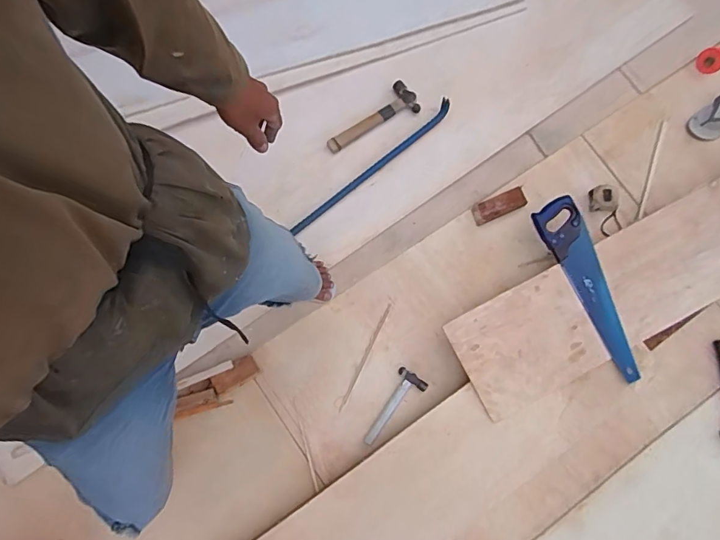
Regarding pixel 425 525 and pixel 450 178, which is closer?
pixel 425 525

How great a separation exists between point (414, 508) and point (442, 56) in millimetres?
1319

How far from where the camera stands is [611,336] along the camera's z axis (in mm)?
1258

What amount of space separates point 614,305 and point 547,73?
75.9 centimetres

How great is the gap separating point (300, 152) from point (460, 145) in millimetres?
490

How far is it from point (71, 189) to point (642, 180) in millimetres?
1610

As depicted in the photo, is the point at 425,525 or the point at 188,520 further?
the point at 188,520

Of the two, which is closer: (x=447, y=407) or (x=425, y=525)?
(x=425, y=525)

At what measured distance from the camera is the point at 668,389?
1365 mm

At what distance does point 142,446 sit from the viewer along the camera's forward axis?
0.61 m

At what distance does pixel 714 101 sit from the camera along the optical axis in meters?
1.54

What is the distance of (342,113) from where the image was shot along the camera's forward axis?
145.3 centimetres

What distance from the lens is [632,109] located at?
1494mm

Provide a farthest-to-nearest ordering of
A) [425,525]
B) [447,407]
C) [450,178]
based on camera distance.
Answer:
[450,178] → [447,407] → [425,525]

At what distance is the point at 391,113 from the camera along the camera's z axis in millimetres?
1457

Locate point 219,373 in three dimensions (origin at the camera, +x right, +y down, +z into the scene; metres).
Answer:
(-0.390, 0.289, 1.294)

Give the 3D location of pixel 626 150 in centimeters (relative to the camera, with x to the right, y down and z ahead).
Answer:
(84.7, -37.7, 147.4)

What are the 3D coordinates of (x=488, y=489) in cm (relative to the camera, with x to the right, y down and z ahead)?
(31.9, 54.6, 114.2)

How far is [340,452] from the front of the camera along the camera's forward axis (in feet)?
4.19

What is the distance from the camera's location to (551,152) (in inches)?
57.71

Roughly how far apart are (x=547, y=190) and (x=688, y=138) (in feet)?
1.78

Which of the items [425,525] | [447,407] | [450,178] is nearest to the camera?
[425,525]

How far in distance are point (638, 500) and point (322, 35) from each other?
1.74m
